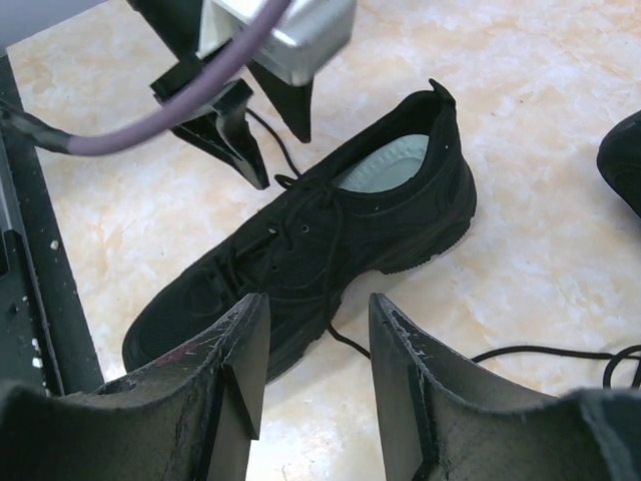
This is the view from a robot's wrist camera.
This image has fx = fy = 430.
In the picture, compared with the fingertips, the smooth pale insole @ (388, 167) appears higher.
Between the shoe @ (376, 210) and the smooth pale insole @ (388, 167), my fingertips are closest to the shoe.
